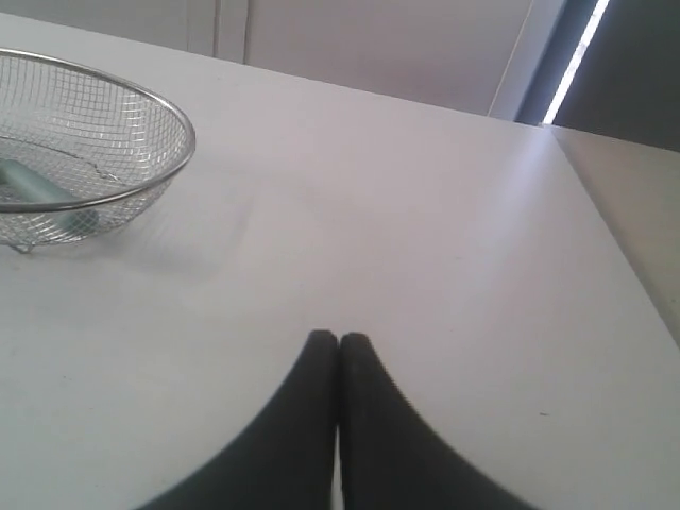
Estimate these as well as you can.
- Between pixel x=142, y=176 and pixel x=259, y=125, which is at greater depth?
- Pixel x=259, y=125
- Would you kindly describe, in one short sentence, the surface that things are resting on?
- It is a plain, pale, flat tabletop that is mostly empty.
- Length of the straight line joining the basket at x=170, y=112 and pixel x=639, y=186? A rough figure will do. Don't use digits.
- Fifty-three centimetres
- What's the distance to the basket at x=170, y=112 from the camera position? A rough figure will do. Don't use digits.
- Forty-one centimetres
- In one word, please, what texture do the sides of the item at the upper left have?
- Mesh
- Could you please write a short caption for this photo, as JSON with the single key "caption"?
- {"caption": "A wire basket holding a pale green object, with dark gripper fingers in the foreground"}
